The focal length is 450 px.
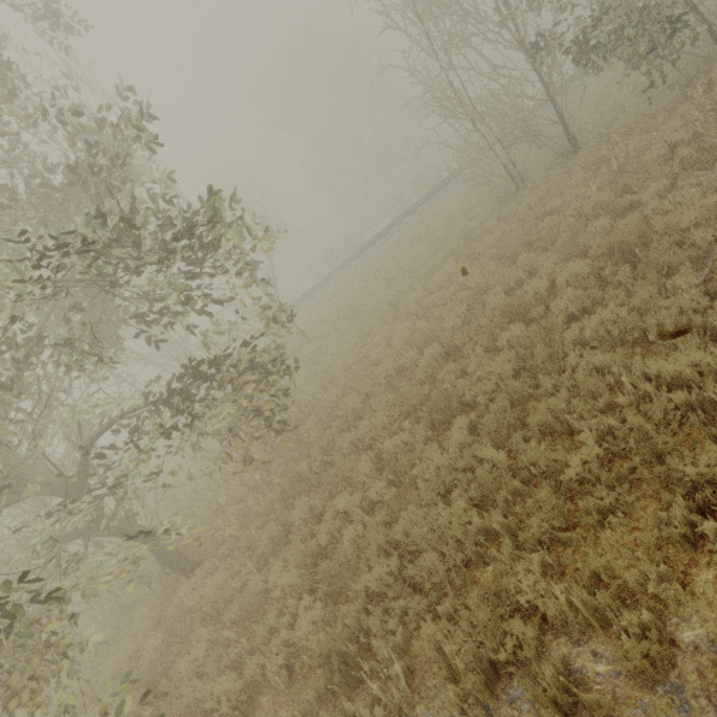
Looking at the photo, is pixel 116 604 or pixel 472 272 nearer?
pixel 116 604

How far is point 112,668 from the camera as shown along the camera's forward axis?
8680 mm

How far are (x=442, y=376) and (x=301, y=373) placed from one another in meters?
7.80

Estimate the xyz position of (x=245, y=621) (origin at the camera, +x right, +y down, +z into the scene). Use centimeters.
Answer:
(-177, 413, 706)

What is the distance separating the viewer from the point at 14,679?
4.48m

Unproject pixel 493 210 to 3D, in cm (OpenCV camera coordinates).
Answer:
(485, -531, 1641)

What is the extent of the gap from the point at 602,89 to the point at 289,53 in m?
31.5

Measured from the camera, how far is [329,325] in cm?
1878

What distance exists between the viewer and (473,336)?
30.1ft

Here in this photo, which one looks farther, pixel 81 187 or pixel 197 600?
pixel 197 600

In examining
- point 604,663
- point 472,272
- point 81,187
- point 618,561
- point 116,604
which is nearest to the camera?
point 604,663

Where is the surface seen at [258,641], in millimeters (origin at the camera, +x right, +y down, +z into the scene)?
(-1577, 4461, 7104)

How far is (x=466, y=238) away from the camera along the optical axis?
15.2m

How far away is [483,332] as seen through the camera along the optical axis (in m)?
9.92

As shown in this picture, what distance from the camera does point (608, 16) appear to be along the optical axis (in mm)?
10381

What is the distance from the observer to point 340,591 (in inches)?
264

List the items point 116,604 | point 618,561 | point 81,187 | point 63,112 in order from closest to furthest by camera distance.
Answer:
point 618,561 → point 63,112 → point 81,187 → point 116,604

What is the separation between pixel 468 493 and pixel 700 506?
2.77 m

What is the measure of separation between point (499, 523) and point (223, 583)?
223 inches

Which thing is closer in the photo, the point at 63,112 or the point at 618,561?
the point at 618,561
